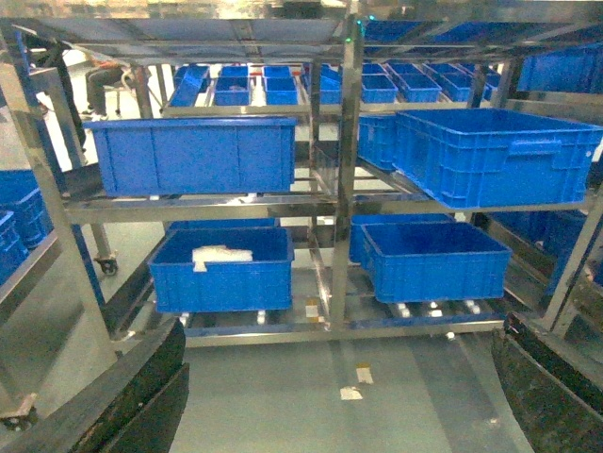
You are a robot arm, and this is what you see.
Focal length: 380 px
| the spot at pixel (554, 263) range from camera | 128.0 cm. |
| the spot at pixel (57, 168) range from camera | 84.1 cm. |
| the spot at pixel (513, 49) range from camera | 112.3 cm. |
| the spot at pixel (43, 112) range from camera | 79.0 cm. |
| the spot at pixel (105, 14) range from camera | 69.5 cm. |
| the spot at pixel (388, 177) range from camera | 122.6 cm. |
